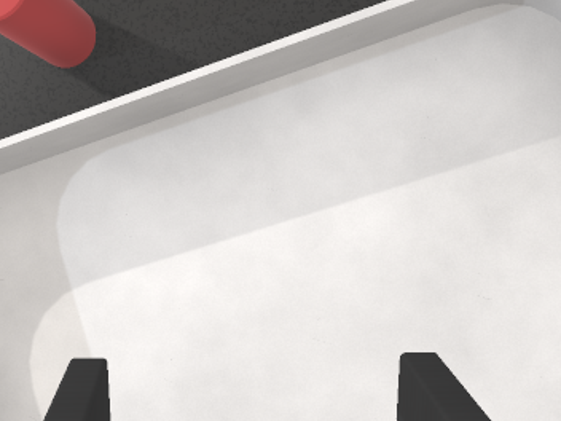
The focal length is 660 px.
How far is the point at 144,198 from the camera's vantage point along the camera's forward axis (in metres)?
0.300

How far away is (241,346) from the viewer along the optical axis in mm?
296

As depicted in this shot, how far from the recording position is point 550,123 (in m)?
0.290

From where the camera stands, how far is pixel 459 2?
0.274m

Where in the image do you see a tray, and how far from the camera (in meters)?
(325, 254), 0.294 meters

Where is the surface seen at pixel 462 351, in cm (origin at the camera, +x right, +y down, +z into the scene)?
(7.7, 6.0, 29.0)

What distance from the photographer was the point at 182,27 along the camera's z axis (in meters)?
0.303

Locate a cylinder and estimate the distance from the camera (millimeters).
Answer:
[23, 5], 234 millimeters

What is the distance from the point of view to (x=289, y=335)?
295mm

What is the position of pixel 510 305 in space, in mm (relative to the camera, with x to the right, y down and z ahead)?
(96, 40, 290)

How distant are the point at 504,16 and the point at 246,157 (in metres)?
0.123

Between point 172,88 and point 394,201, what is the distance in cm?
10.8

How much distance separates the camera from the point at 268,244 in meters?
0.296

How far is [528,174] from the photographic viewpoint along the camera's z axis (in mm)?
290
